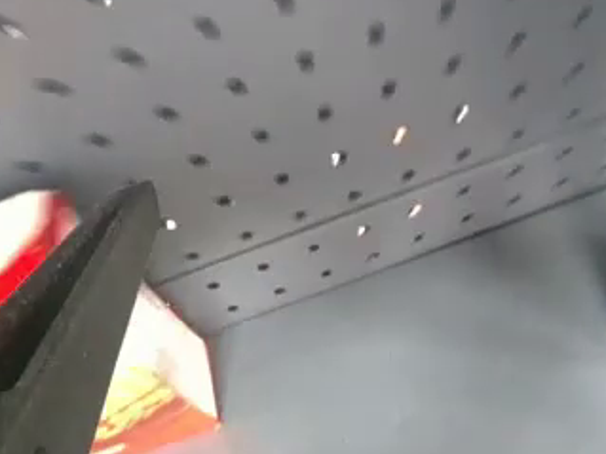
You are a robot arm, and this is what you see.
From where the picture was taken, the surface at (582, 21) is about 21.8 centimeters away.
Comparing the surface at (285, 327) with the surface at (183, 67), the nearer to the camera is the surface at (183, 67).
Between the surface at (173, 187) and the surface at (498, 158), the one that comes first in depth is the surface at (173, 187).
